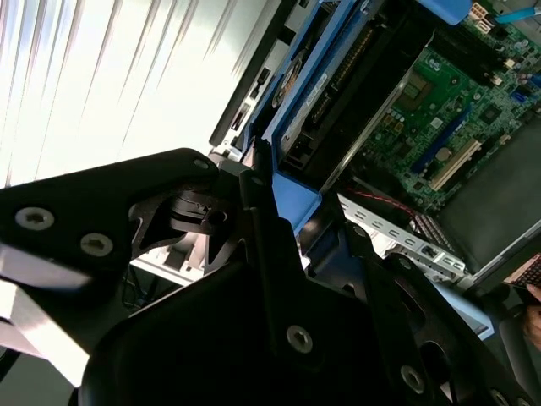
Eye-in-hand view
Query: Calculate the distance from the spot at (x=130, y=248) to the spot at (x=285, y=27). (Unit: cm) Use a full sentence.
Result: distance from the spot at (x=130, y=248) to the spot at (x=285, y=27) is roughly 23.9 centimetres
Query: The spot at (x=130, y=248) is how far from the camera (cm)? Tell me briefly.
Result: The depth at the spot at (x=130, y=248) is 7.2 centimetres.
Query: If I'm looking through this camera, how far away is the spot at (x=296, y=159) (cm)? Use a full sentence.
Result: Measured from the camera, the spot at (x=296, y=159) is 14.3 centimetres away.
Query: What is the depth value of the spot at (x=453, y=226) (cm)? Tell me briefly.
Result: The spot at (x=453, y=226) sits 47.1 centimetres from the camera.
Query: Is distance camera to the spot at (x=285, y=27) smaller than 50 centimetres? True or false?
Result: true
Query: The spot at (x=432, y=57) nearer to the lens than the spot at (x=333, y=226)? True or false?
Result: false
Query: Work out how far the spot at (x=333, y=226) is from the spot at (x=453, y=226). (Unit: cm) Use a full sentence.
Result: The actual distance between the spot at (x=333, y=226) and the spot at (x=453, y=226) is close to 41.8 centimetres.
